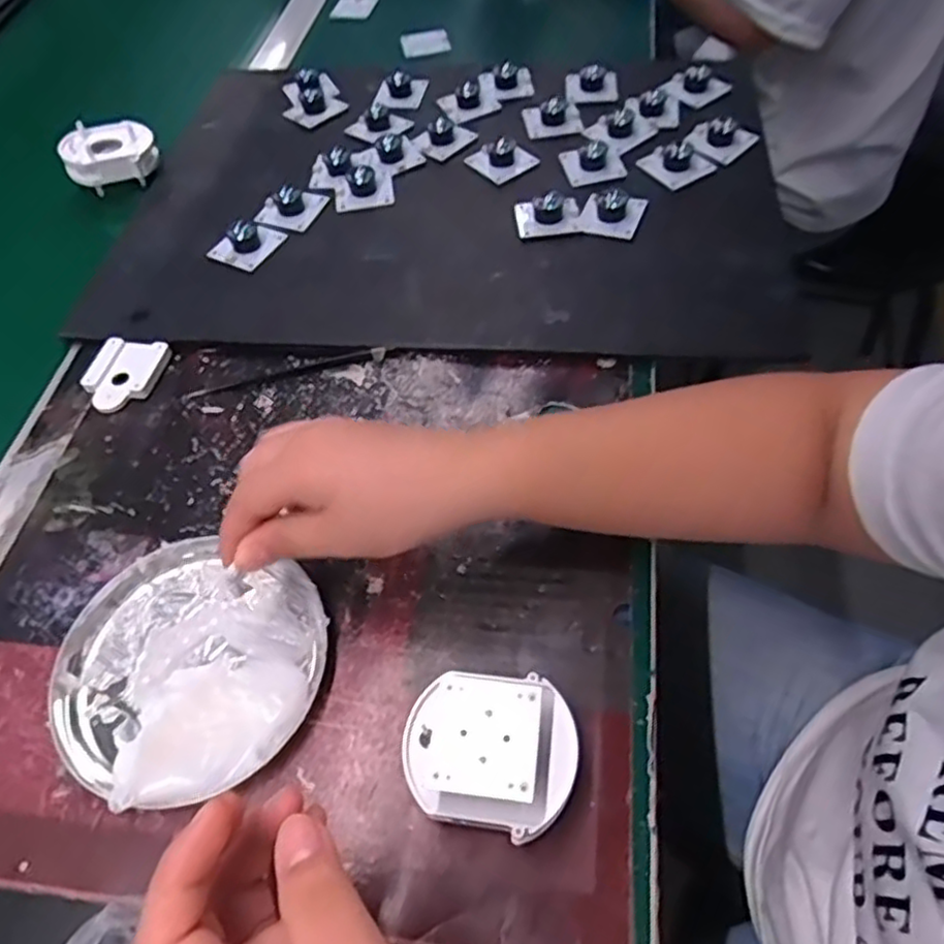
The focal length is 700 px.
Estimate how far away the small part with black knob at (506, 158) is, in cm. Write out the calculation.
Edge pixels: (464, 160), (539, 162)
Physical span ≈ 5.9 cm
Span in pixels = √((539 - 464)² + (162 - 160)²) = 75 px
Distance from the camera = focal length · physical span / span in pixels = 700 · 5.9 / 75 = 55.1 cm
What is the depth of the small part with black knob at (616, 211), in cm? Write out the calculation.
Edge pixels: (584, 204), (638, 227)
Physical span ≈ 4.1 cm
Span in pixels = √((638 - 584)² + (227 - 204)²) = 59 px
Distance from the camera = focal length · physical span / span in pixels = 700 · 4.1 / 59 = 48.6 cm
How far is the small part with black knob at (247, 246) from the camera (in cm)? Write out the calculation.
Edge pixels: (206, 256), (287, 234)
Physical span ≈ 6.1 cm
Span in pixels = √((287 - 206)² + (256 - 234)²) = 84 px
Distance from the camera = focal length · physical span / span in pixels = 700 · 6.1 / 84 = 50.8 cm
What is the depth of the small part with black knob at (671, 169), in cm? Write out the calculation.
Edge pixels: (636, 163), (717, 168)
Physical span ≈ 6.1 cm
Span in pixels = √((717 - 636)² + (168 - 163)²) = 81 px
Distance from the camera = focal length · physical span / span in pixels = 700 · 6.1 / 81 = 52.7 cm
